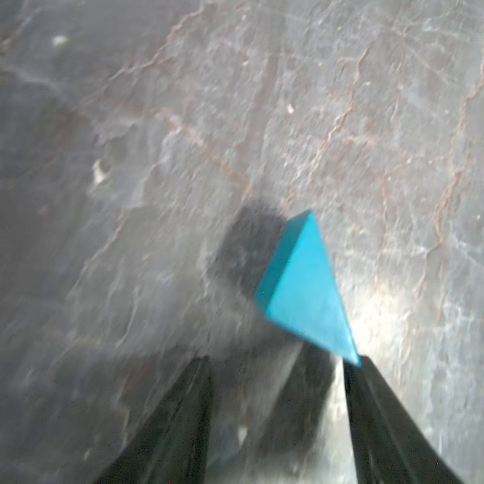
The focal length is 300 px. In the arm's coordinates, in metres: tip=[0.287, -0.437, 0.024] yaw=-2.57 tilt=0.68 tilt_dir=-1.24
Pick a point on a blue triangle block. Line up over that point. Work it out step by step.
Blue triangle block: at (305, 291)
Going straight down, the gripper lands at: (270, 371)
Gap right in the image ≈ 0.006 m
Gap up in the image ≈ 0.026 m
Image right, in the arm's axes = (cos(yaw), sin(yaw)) = (cos(-2.57), sin(-2.57)) = (-0.841, -0.541)
Image up, in the arm's axes = (-sin(yaw), cos(yaw)) = (0.541, -0.841)
Move = gap right × image right + gap up × image up = 0.006 × (-0.841, -0.541) + 0.026 × (0.541, -0.841) = (0.009, -0.025) m
Target = tip + move = (0.287, -0.437) + (0.009, -0.025) = (0.296, -0.462) m
Length of the move = √(0.009² + (-0.025)²) = 0.027 m
Lined up to begin with (within 0.02 m)? 0.027 ≥ 0.02, so no
